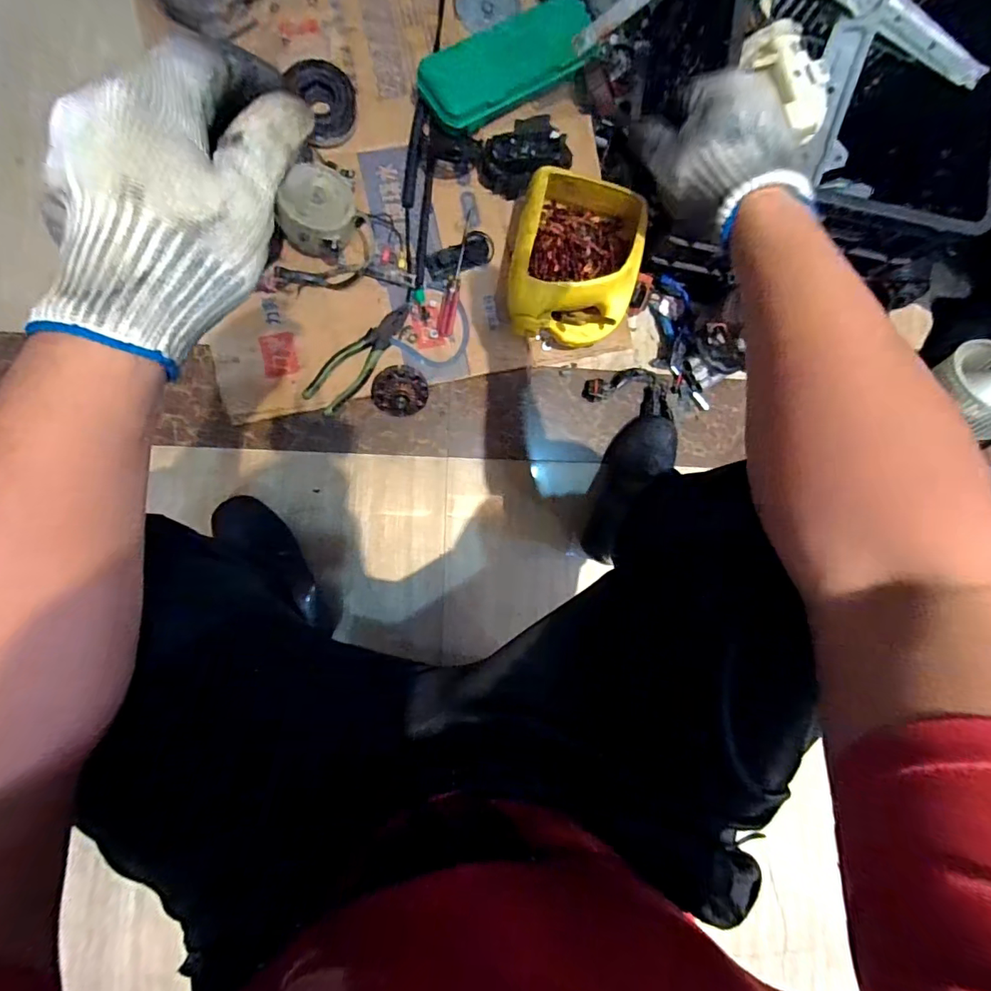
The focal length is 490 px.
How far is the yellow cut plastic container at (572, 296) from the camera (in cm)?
74.1
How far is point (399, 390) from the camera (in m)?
0.704
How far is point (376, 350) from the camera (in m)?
0.720
